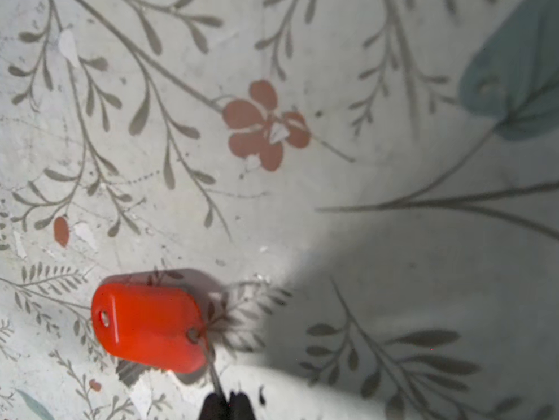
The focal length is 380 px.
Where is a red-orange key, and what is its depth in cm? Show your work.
Pixel: (141, 317)
Opposite edges: (145, 364), (153, 286)
Size in pixels = sqrt((153 - 145)**2 + (364 - 286)**2) = 78 px
True size ~ 2.2 cm
Distance from the camera = focal length * true size / size in pixels = 380 * 2.2 / 78 = 10.7 cm
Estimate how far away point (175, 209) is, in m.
0.102
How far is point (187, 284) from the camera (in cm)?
10.8
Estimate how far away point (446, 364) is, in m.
0.082
